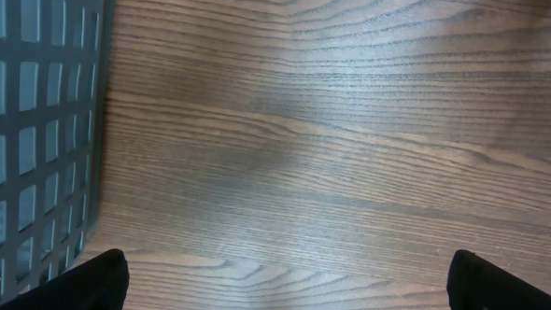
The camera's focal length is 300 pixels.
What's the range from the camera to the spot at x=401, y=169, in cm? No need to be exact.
around 30 centimetres
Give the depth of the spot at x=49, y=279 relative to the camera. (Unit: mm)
around 228 millimetres
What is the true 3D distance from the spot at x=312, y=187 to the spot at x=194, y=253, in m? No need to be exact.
around 0.15 metres
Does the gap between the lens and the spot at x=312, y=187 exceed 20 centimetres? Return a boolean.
true
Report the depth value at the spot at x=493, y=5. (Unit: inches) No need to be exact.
around 10 inches
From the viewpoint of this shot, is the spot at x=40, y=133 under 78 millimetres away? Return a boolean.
false
